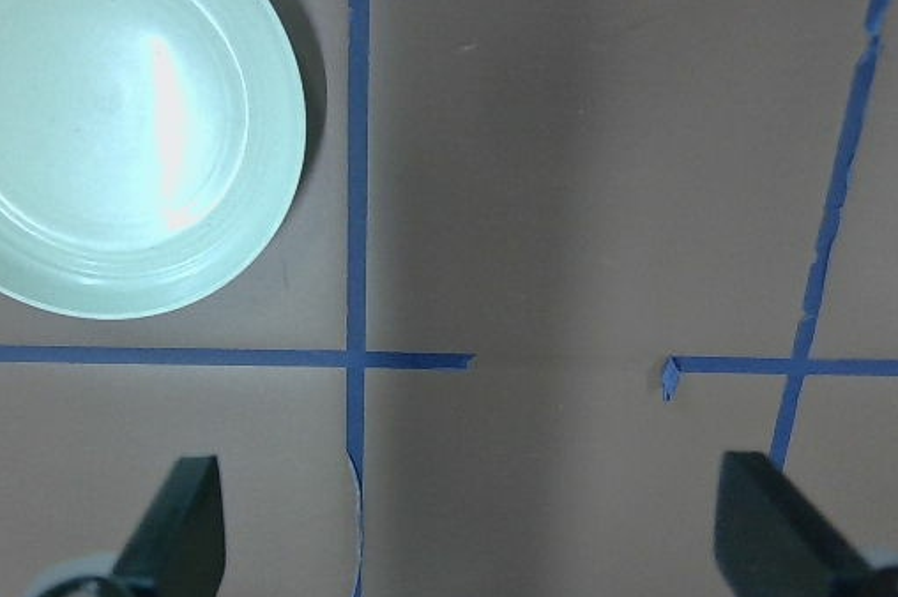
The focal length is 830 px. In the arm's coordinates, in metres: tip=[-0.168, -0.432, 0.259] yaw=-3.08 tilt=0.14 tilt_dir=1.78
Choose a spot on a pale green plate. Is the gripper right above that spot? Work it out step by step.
Pale green plate: at (82, 96)
Spot straight below the gripper: (430, 172)
Gap right in the image ~ -0.163 m
Gap up in the image ~ 0.043 m
Image right, in the arm's axes = (cos(yaw), sin(yaw)) = (cos(-3.08), sin(-3.08)) = (-0.998, -0.062)
Image up, in the arm's axes = (-sin(yaw), cos(yaw)) = (0.062, -0.998)
Move = gap right * image right + gap up * image up = -0.163 * (-0.998, -0.062) + 0.043 * (0.062, -0.998) = (0.165, -0.033) m
Target = tip + move = (-0.168, -0.432) + (0.165, -0.033) = (-0.003, -0.465) m
Length of the move = sqrt(0.165**2 + (-0.033)**2) = 0.168 m
Lined up (within 0.02 m)? 0.168 >= 0.02, so no
